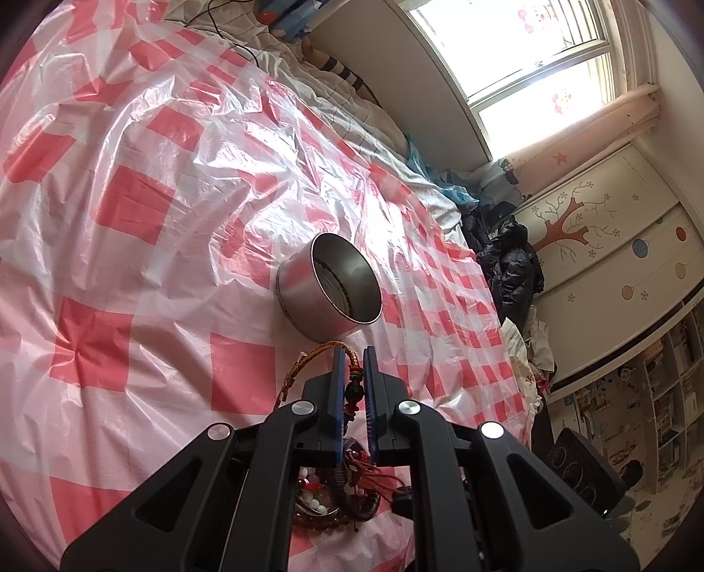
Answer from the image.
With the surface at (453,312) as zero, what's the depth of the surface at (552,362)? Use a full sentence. Taking the surface at (453,312) as the reference, the surface at (552,362) is farther away by 42.4 cm.
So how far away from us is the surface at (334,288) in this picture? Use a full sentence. The distance between the lens and the surface at (334,288) is 30.7 cm.
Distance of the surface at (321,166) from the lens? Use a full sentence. The camera sees the surface at (321,166) at a depth of 45.2 cm.
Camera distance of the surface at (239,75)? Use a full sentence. The camera sees the surface at (239,75) at a depth of 34.5 cm.
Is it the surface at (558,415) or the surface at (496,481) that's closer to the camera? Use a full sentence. Of the surface at (558,415) and the surface at (496,481), the one in front from the camera's view is the surface at (496,481).
